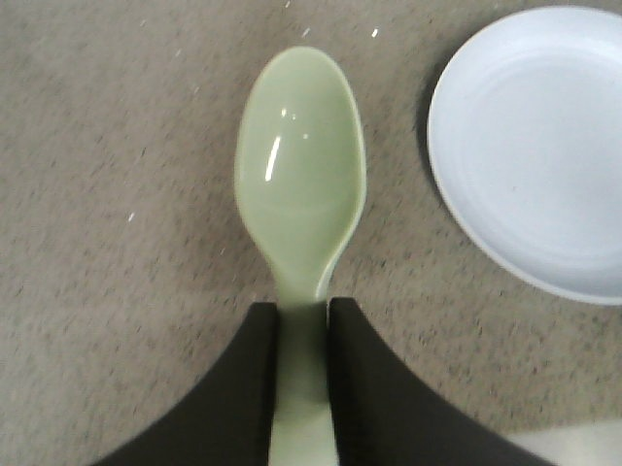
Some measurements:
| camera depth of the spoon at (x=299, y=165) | 15.7 cm |
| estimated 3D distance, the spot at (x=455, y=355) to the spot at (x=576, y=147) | 17.8 cm |
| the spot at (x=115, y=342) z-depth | 32.9 cm |
